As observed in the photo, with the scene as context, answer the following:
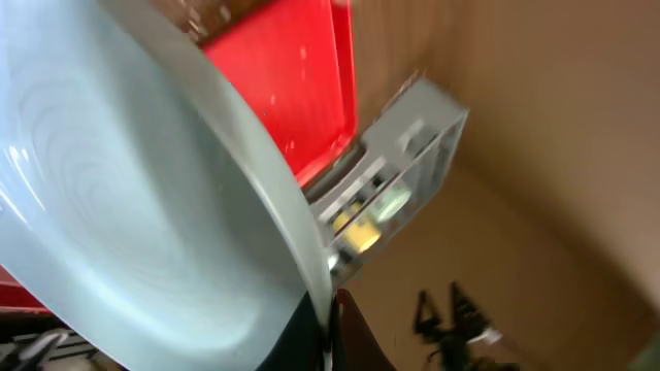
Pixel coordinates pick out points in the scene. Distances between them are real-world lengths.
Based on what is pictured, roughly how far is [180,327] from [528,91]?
0.675 meters

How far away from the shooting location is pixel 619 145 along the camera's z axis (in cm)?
54.8

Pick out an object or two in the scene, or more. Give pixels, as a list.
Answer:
- light blue plate (135, 206)

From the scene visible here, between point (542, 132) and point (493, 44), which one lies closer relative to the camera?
point (493, 44)

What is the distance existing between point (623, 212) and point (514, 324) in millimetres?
337

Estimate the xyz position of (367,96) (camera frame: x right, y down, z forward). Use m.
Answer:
(0.056, -0.137, 0.510)

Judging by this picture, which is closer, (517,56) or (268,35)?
(268,35)

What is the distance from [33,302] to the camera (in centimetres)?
31.3

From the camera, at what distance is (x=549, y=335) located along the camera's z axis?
75.9 cm

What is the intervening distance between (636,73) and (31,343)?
78.3cm

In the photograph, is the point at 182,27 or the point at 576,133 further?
the point at 576,133

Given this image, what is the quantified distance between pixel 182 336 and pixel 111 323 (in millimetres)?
33

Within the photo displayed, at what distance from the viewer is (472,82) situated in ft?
2.268

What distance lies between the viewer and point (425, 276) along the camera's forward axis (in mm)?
864

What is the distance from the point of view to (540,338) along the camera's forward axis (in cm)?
76.1

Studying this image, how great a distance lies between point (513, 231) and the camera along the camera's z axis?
856mm

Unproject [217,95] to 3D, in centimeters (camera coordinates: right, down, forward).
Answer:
(-2.3, -1.8, 6.7)

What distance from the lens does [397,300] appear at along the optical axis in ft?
2.821
